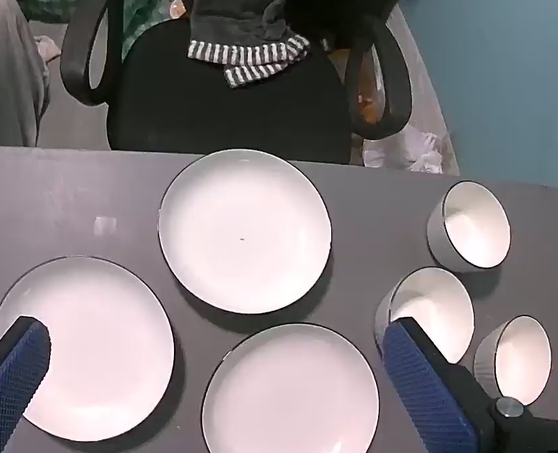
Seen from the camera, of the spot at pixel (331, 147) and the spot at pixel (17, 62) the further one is the spot at pixel (17, 62).
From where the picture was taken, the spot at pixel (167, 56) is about 75.9 centimeters away.
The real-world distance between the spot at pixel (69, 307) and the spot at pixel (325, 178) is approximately 31.6 centimeters.
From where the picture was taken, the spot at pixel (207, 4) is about 75.9 centimeters away.
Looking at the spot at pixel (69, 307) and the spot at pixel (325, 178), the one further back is the spot at pixel (325, 178).
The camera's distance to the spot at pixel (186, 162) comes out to 44.5 centimeters.
